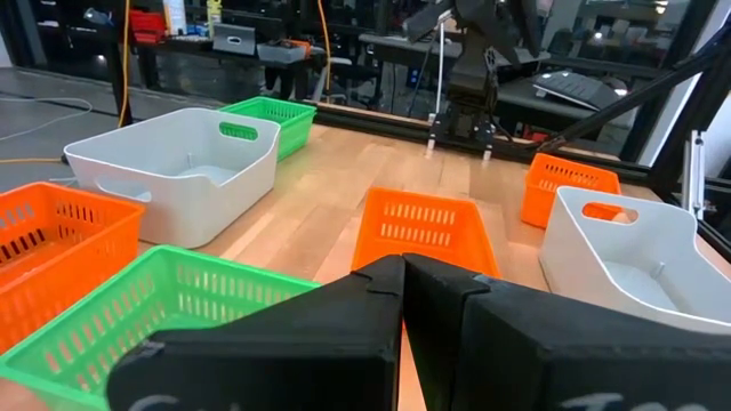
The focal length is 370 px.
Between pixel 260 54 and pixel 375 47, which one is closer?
pixel 375 47

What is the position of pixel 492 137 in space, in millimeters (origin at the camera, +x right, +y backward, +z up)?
(236, -704, 135)

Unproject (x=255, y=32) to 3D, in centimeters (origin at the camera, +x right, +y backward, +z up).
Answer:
(-53.1, -171.7, 82.1)

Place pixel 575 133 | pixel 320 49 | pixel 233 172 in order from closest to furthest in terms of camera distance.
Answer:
pixel 233 172, pixel 575 133, pixel 320 49

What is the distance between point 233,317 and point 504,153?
0.596 meters

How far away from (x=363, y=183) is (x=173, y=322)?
32.6 cm

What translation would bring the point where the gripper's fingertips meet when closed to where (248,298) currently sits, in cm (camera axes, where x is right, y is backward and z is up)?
(-9.4, -14.7, -4.4)

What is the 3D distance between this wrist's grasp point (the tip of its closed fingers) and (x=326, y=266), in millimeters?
261

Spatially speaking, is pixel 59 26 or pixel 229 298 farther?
pixel 59 26

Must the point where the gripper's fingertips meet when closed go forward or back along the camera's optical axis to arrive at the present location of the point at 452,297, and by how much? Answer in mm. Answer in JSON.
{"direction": "back", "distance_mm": 45}

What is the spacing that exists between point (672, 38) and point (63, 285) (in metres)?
3.734

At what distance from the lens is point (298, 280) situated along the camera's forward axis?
0.805 feet

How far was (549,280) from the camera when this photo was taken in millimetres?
377

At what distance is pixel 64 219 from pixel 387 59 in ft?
3.077

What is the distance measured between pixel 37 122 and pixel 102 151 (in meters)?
2.727

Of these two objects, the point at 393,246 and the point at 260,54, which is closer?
the point at 393,246

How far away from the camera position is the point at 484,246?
319mm

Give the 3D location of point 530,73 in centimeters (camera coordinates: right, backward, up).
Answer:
(51.4, -116.7, 42.8)

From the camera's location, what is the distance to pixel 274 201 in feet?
1.521

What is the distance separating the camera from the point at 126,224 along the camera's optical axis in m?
0.289

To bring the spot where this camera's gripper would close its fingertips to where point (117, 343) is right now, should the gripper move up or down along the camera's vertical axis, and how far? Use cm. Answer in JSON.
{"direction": "down", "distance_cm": 6.6}

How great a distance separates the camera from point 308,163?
579mm

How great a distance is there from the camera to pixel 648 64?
2.818 meters

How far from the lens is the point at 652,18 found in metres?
2.711

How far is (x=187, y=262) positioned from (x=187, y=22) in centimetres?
211.2

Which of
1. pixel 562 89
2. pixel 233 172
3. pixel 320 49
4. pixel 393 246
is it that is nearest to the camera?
pixel 393 246

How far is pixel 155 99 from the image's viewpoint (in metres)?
2.840
